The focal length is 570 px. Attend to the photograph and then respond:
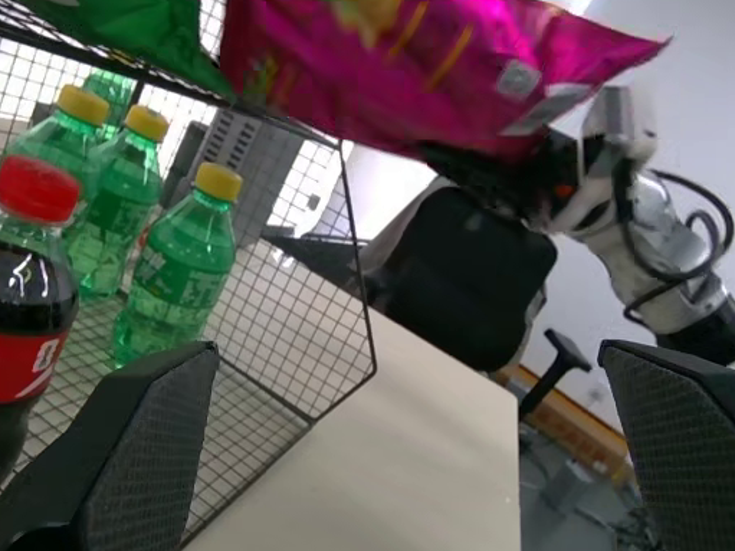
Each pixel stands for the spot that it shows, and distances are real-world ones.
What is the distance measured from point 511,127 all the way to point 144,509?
0.25m

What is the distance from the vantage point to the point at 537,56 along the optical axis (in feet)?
0.81

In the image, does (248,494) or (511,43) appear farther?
(248,494)

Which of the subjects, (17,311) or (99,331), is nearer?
(17,311)

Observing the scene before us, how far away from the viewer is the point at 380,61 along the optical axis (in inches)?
9.87

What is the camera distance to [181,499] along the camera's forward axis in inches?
3.19

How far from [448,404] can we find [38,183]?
53.0cm

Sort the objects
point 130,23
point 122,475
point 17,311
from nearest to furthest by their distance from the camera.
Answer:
point 122,475 → point 130,23 → point 17,311

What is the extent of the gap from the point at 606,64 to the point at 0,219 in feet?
0.84

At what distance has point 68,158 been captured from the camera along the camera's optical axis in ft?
1.17

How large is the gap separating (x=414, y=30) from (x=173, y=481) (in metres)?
0.21

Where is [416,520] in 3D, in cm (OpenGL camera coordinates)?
(3.6, -18.3, -41.5)

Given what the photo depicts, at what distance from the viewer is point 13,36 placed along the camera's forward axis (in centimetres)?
17.7

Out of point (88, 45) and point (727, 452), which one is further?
point (88, 45)

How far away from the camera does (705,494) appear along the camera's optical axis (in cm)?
7.2

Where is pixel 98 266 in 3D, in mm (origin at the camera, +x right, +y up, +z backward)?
(-201, 6, -420)

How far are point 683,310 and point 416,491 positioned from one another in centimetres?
24.3

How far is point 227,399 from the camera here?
1.406ft

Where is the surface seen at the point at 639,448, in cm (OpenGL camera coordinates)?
(4.3, -2.7, -8.9)

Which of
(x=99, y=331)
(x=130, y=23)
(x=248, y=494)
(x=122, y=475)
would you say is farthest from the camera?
(x=99, y=331)

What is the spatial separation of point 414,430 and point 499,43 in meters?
0.40

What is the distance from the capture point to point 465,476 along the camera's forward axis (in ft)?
1.70

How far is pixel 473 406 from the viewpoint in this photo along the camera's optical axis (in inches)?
27.44
